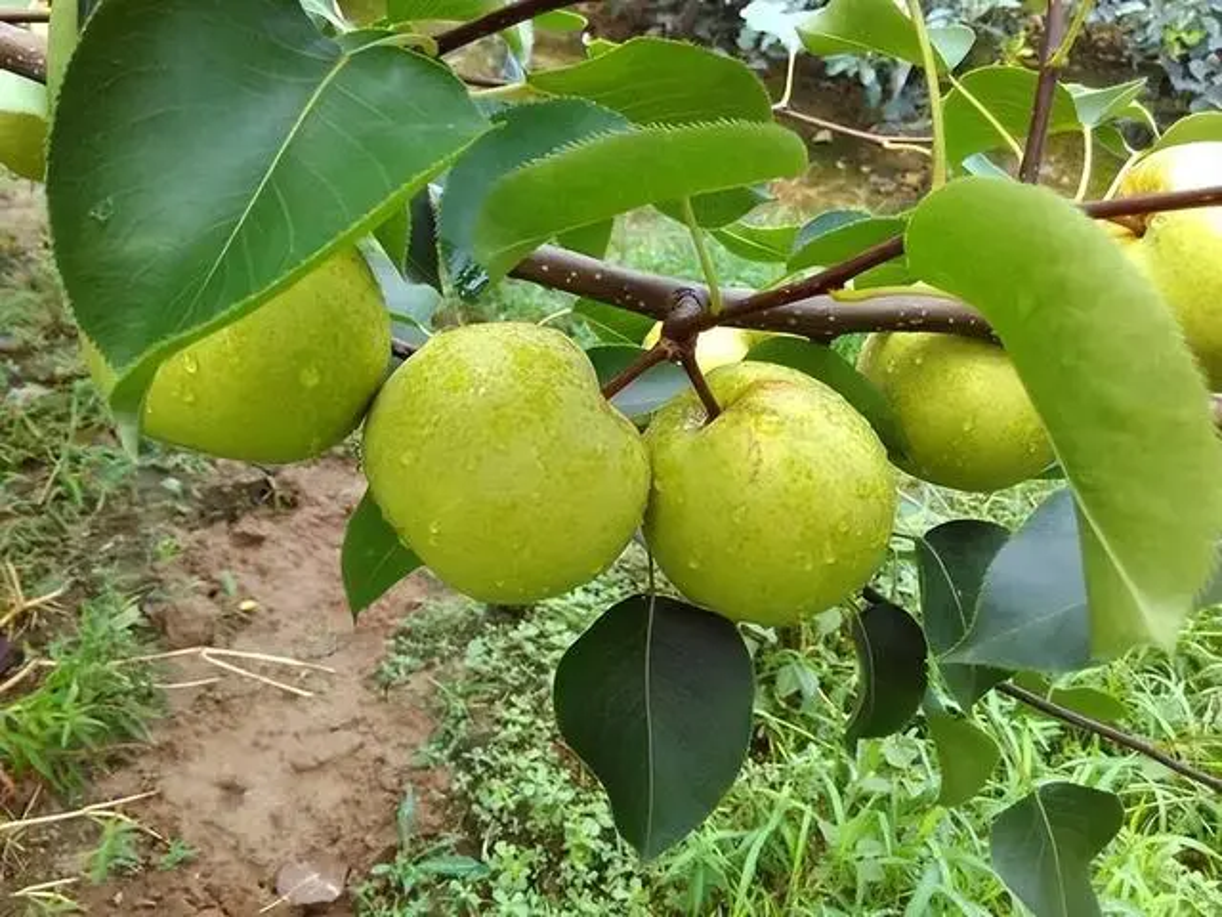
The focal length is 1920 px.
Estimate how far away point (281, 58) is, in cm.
46.8
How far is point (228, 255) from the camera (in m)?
0.42
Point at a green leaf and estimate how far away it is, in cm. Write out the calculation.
Position in the image: (625, 180)
Opposite edges: (476, 230), (793, 134)
Apparent size = √((793 - 476)² + (230 - 134)²) = 331 px
True size ≈ 8.5 cm
Depth = focal length · true size / apparent size = 1920 · 8.5 / 331 = 49.3 cm
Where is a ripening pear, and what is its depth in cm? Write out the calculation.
Position in the image: (273, 373)
Opposite edges: (144, 430), (388, 319)
Apparent size = √((388 - 144)² + (430 - 319)²) = 268 px
True size ≈ 7.5 cm
Depth = focal length · true size / apparent size = 1920 · 7.5 / 268 = 53.7 cm
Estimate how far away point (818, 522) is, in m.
0.54
